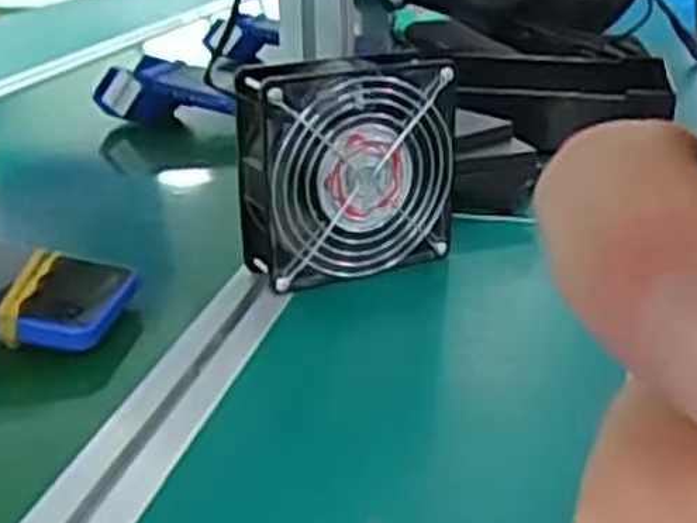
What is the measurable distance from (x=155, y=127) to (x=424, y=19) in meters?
0.295

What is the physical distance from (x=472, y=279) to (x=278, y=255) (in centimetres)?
11.7

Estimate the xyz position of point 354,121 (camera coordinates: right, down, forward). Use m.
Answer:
(0.003, -0.074, 0.500)

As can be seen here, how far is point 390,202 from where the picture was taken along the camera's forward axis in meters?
0.525

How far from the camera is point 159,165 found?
2.812 feet

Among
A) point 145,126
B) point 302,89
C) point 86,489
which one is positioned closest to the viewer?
point 86,489

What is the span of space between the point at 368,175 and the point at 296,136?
0.165 feet

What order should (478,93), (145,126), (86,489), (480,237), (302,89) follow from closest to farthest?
(86,489) → (302,89) → (480,237) → (478,93) → (145,126)

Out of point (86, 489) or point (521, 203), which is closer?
point (86, 489)

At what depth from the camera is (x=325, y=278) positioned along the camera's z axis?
0.520 metres

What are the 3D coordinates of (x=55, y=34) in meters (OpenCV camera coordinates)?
(-0.528, -0.409, 1.725)

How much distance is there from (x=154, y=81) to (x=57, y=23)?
3.262ft

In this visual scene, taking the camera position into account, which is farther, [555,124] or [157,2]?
[157,2]

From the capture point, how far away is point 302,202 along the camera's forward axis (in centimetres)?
50.4

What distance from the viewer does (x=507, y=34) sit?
41.03 inches

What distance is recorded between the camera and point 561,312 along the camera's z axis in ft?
1.699

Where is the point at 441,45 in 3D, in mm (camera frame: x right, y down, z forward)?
(92, -212, 925)

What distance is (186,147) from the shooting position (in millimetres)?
848

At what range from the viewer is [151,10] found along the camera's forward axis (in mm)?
1686

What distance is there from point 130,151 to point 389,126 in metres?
0.409

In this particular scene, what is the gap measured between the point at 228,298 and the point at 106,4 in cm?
131.6

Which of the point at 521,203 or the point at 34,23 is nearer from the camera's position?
the point at 521,203

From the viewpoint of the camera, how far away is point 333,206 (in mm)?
511
